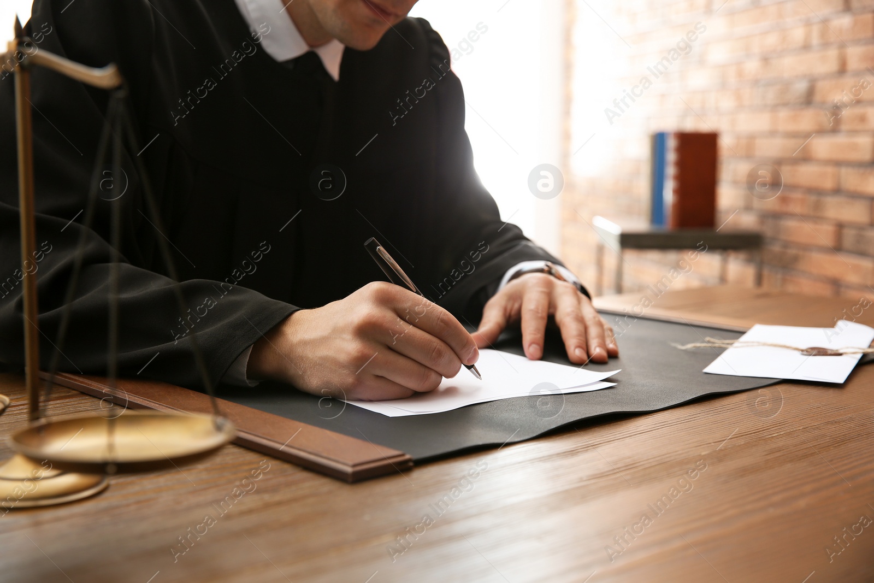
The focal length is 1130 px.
3D dist the scale pan located at (x=123, y=440) to the black leather desk pad located at (x=537, y=410)	30.1 cm.
physical length of the scale pan located at (x=123, y=440)	12.6 cm.
farther object (the scale pan located at (x=123, y=440) | the black leather desk pad)	The black leather desk pad.
